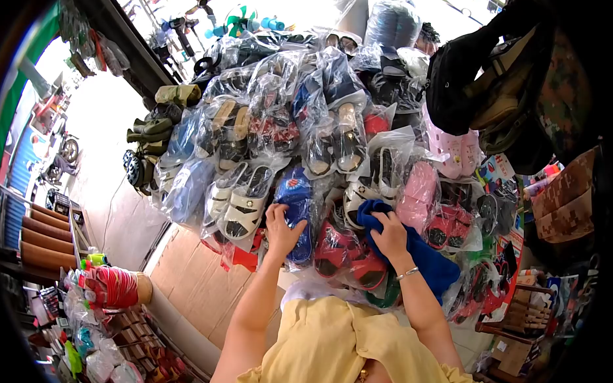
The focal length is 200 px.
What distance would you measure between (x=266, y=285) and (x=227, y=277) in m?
1.097

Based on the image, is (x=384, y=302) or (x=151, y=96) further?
(x=151, y=96)

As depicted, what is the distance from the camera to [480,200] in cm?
49.4

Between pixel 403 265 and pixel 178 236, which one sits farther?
pixel 178 236

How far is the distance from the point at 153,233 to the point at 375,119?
191.1 centimetres

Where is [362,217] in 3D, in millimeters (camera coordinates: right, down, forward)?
(139, 64, 484)

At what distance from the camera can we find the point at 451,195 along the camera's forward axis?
503 mm

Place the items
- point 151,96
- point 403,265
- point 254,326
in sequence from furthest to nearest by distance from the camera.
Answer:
point 151,96 → point 403,265 → point 254,326

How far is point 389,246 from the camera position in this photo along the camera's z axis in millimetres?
431

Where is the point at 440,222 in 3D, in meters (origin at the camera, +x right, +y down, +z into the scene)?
(0.366, 0.084, 0.458)

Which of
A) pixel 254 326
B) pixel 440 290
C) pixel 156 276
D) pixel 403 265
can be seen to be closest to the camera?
pixel 254 326

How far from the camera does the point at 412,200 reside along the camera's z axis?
0.510 m

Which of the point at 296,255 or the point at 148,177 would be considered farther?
the point at 148,177

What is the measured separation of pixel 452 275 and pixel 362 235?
315 mm

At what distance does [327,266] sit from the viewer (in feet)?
1.579

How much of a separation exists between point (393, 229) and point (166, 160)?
81.6 cm

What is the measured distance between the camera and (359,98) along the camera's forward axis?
1.924 feet

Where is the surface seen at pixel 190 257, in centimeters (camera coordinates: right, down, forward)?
(-94.6, 54.4, 139.0)

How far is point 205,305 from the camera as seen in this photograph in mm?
1194

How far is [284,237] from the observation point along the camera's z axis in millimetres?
475

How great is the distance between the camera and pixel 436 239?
1.493 ft

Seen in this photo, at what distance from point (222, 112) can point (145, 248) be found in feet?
5.335

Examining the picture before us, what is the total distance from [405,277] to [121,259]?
2.279 m
